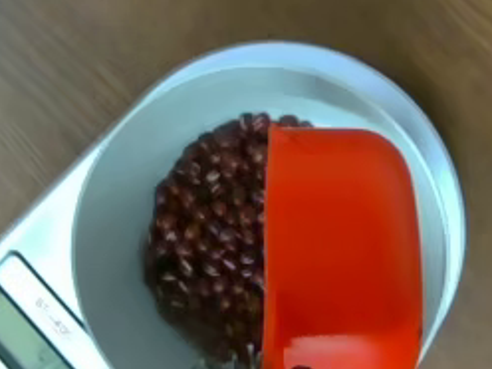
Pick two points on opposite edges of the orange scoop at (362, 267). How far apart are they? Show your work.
Physical size ≈ 2.6 cm
Endpoints: (266, 266), (420, 268)
Apparent size = √((420 − 266)² + (268 − 266)²) = 154 px
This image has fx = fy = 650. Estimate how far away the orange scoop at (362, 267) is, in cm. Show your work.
Depth = focal length × physical size / apparent size = 650 × 2.6 / 154 = 11.0 cm
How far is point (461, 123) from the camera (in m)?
0.281
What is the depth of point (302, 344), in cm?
10.2
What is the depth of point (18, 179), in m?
0.299
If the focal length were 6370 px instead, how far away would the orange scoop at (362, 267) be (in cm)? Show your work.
Depth = focal length × physical size / apparent size = 6370 × 2.6 / 154 = 107.5 cm
